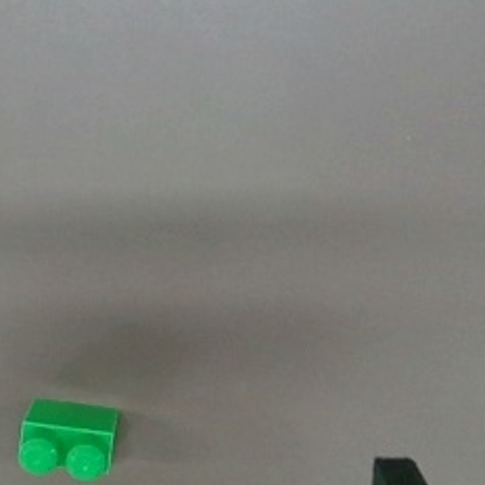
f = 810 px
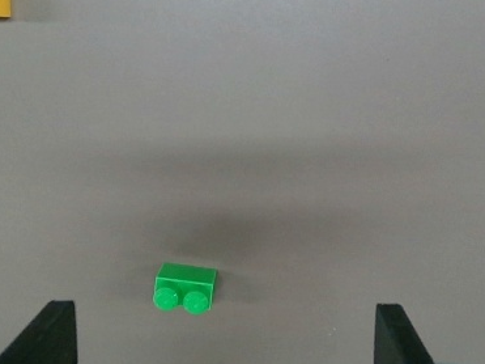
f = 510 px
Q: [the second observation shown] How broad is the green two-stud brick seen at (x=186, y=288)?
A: 6.4 cm.
